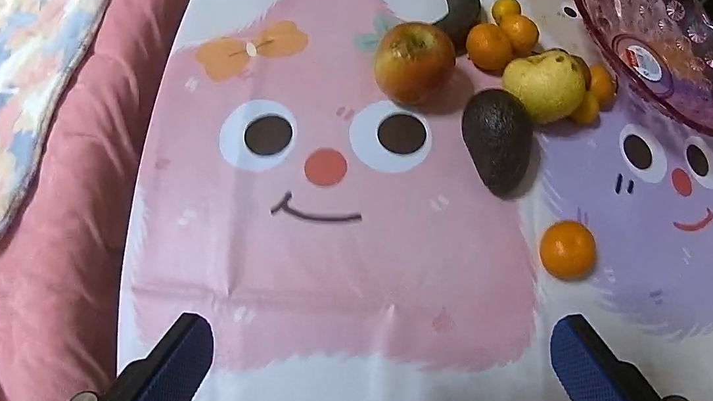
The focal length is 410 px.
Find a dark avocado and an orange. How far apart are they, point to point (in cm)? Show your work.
Dark avocado: at (497, 127), depth ≈ 29.0 cm
Orange: at (567, 246), depth ≈ 27.9 cm
Difference in the image plane ≈ 10.3 cm
Depth difference = 29.0 − 27.9 = 1.1 cm
Straight-line distance = √(difference in the image plane² + depth difference²) = √(10.3² + 1.1²) = 10.4 cm
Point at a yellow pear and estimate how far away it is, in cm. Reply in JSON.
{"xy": [549, 83], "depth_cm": 29.5}
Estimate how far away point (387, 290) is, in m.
0.292
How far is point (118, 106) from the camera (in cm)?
50.1
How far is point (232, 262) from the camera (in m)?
0.291
